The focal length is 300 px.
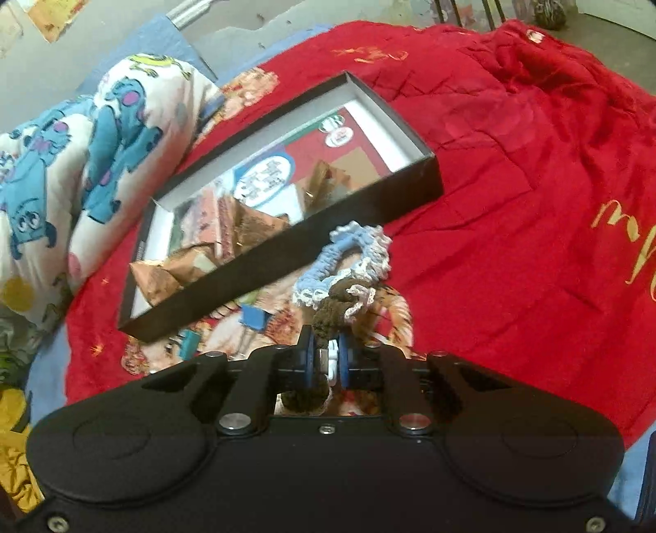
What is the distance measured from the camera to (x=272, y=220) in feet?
0.831

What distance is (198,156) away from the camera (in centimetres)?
49.6

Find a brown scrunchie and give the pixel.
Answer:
(328, 308)

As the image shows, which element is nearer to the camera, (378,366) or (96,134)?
(378,366)

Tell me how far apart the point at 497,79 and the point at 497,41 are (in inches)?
3.02

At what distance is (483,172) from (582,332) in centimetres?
13.5

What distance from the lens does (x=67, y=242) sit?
17.05 inches

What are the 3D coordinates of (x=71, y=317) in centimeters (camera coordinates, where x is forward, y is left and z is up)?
(36.2, 41.7, -9.8)

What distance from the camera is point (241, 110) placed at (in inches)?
20.55

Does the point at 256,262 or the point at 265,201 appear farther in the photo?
the point at 265,201

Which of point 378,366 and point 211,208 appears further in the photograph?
point 211,208

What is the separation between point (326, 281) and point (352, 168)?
5.21 inches

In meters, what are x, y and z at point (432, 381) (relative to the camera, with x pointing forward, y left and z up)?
(0.080, -0.031, -0.036)

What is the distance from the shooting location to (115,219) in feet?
1.449

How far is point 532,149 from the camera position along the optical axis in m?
0.185

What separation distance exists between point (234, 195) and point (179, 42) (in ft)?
3.453

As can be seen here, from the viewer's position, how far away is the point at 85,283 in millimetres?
452

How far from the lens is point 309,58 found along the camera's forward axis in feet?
1.801
